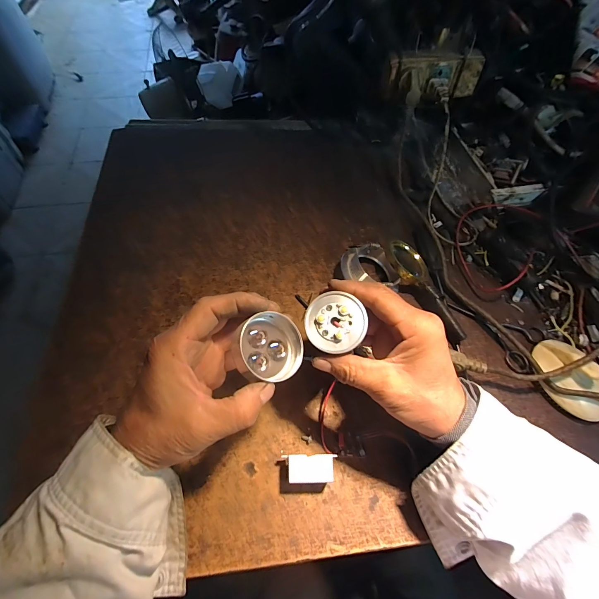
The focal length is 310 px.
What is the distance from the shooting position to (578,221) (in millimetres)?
450

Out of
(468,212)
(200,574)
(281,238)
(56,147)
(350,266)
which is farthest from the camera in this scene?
(56,147)

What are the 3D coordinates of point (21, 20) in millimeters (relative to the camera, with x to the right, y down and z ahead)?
(-1478, -1485, 1669)

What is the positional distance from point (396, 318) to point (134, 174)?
1.445ft

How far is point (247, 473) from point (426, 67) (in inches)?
21.72

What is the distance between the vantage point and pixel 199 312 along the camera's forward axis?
225 mm

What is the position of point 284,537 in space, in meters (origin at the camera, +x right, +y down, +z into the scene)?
(-0.013, 0.211, 0.279)

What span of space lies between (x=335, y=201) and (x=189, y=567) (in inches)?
17.92

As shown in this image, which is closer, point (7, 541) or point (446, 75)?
point (7, 541)

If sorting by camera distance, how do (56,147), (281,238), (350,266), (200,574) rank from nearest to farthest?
(200,574)
(350,266)
(281,238)
(56,147)

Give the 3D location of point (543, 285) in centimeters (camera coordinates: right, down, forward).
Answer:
(33.6, -1.9, 43.3)

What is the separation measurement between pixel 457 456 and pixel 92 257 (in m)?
0.439

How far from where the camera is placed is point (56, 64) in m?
2.010

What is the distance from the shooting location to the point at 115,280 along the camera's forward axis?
1.237ft

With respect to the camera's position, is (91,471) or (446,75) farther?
(446,75)

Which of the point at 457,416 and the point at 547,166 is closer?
the point at 457,416

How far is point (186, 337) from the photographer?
0.218 metres

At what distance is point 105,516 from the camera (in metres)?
0.196

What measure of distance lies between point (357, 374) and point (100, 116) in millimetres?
2261

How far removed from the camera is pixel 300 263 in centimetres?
41.9

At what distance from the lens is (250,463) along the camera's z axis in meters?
0.303

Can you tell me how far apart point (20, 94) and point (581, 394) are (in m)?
2.492

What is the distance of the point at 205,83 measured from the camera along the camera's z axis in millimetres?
1590
